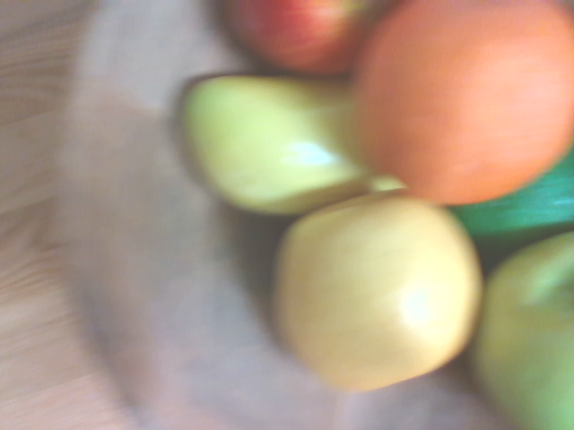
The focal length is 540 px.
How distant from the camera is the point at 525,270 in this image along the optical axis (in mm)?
202

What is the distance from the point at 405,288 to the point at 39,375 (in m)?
0.169

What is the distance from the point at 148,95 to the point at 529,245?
0.161 m

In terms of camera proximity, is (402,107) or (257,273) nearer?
(402,107)

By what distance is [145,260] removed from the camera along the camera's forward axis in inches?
8.97

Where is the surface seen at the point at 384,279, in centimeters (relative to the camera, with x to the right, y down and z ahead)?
(3.2, 2.3, 18.1)

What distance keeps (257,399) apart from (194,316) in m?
0.046

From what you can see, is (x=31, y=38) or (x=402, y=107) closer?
(x=402, y=107)

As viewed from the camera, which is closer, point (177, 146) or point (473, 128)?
point (473, 128)

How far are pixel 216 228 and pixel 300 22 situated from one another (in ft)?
0.297

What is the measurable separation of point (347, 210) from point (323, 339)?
46 millimetres

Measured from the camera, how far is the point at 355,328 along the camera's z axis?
18.5cm

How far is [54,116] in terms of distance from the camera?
227 mm

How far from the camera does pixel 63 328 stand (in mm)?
240

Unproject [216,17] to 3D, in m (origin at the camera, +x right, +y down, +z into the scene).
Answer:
(-0.029, -0.077, 0.220)

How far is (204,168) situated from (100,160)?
4.2 centimetres

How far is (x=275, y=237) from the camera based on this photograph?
23.8 cm

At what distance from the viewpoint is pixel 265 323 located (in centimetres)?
23.7

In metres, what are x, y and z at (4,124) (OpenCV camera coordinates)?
(-0.117, -0.035, 0.227)

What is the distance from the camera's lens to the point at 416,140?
0.557ft

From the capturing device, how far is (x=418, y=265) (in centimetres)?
18.3
